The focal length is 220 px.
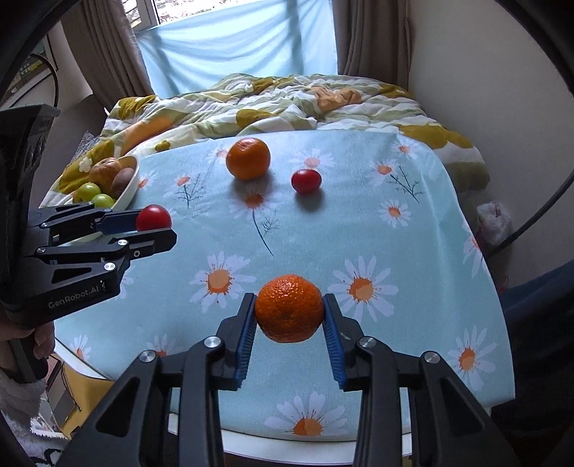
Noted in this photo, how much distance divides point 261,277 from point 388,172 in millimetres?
209

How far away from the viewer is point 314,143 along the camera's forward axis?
0.307m

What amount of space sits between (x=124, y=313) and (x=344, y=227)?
0.268m

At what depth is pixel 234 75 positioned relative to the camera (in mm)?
1011

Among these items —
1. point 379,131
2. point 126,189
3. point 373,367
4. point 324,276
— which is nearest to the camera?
point 373,367

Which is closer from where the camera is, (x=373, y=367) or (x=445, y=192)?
(x=373, y=367)

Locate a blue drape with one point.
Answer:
[237, 47]

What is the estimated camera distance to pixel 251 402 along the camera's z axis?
0.468ft

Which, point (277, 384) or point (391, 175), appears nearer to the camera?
point (277, 384)

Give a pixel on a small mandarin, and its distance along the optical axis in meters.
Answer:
(289, 308), 0.099 meters

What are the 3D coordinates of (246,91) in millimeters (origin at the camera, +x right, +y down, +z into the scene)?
(-206, -770, 898)

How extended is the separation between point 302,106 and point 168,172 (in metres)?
0.549

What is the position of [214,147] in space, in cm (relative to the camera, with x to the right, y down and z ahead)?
(-12.4, -16.5, 33.5)

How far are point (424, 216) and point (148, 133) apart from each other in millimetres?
1008

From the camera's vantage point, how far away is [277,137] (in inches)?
12.84

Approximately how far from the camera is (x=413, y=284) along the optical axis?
18.1cm

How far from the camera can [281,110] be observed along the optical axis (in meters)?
0.739

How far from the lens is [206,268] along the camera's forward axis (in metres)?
0.215

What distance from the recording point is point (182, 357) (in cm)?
7.2
